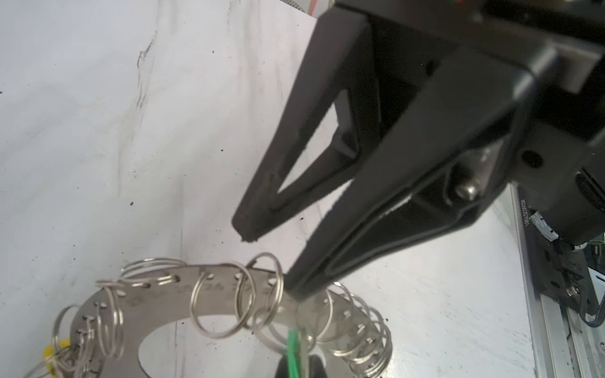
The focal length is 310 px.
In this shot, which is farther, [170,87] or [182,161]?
[170,87]

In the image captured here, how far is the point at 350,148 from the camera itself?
5.44 inches

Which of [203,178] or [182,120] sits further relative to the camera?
[182,120]

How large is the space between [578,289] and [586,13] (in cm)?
35.6

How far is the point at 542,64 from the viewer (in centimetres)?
7.8

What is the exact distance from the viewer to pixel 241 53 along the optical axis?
1.395 feet

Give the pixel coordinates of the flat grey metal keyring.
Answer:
(151, 298)

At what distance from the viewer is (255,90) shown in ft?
1.265

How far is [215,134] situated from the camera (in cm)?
32.3

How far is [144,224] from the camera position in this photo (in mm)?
243

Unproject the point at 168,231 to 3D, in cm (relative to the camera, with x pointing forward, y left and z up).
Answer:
(24.6, 10.8, -3.2)

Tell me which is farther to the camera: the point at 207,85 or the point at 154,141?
the point at 207,85

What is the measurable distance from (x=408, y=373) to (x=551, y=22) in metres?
0.230

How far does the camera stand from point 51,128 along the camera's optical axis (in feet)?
0.888

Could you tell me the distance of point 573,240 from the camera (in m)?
0.352

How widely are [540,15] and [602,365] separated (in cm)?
36.3

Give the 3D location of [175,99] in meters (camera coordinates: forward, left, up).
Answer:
(0.336, 0.139, 0.091)

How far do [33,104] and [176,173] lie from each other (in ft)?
0.466
